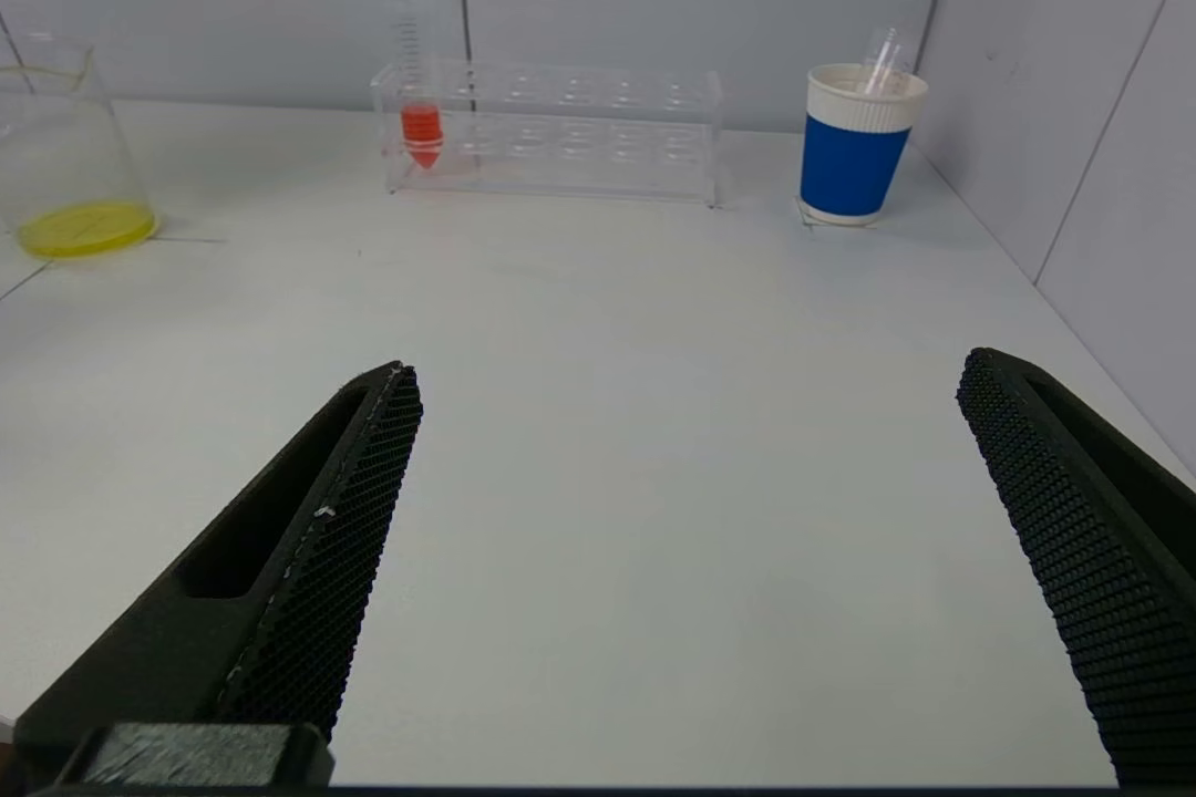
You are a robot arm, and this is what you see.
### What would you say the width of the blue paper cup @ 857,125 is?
In reality, the blue paper cup @ 857,125 is 63 millimetres wide.

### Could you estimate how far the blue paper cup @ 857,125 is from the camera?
The camera sees the blue paper cup @ 857,125 at a depth of 454 millimetres.

